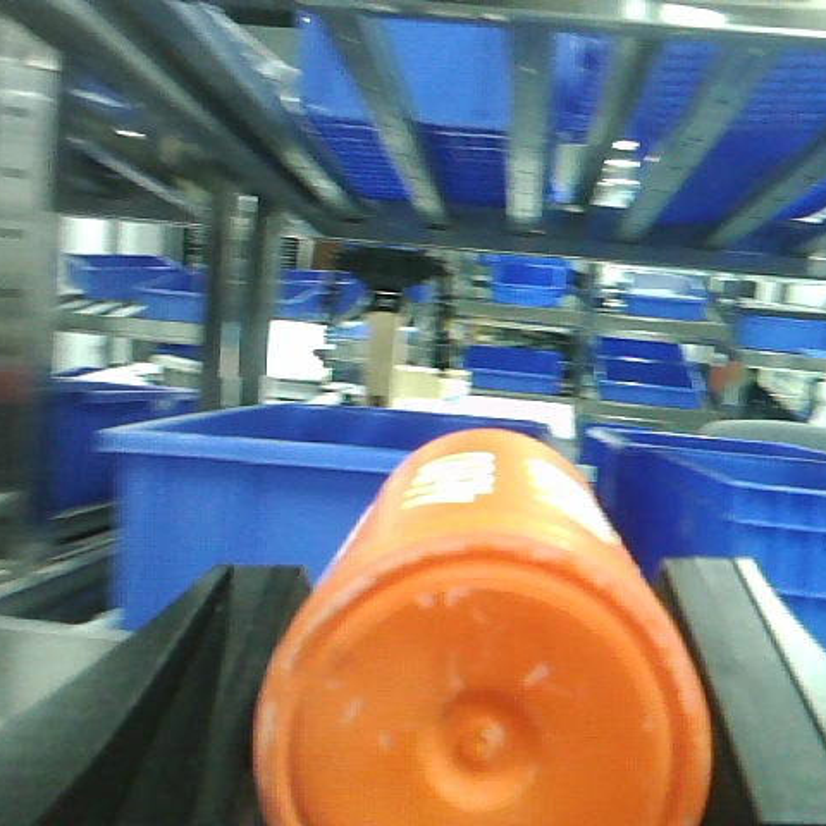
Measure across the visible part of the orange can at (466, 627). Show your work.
Physical span ≈ 3.9 cm
Edges: (289, 627), (677, 627)
Span in the image = 677 - 289 = 388 px
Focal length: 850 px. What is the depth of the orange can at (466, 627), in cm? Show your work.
Depth = focal length × physical span / span in the image = 850 × 3.9 / 388 = 8.5 cm
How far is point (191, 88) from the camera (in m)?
0.788
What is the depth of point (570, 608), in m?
0.084
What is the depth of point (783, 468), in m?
1.001
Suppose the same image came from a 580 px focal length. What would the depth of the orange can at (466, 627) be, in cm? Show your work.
Depth = focal length × physical span / span in the image = 580 × 3.9 / 388 = 5.8 cm
